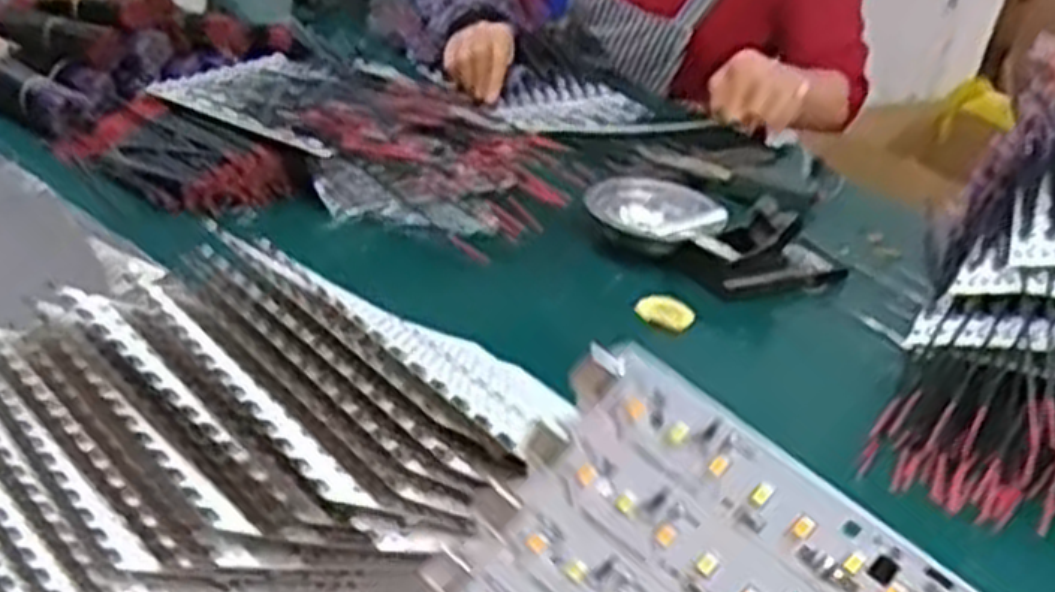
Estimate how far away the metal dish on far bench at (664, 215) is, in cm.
116.4
